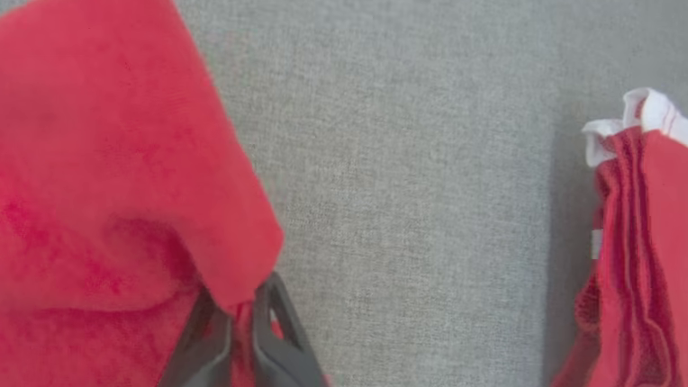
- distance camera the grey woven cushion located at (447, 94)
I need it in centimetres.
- approx. 23.9 centimetres
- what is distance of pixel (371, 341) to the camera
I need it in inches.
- approx. 7.7 inches
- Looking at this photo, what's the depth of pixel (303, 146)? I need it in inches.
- approx. 8.0 inches
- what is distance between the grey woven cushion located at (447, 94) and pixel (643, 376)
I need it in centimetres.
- approx. 14.8 centimetres
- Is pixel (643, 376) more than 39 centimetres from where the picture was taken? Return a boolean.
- false
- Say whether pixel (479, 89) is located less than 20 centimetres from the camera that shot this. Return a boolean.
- false
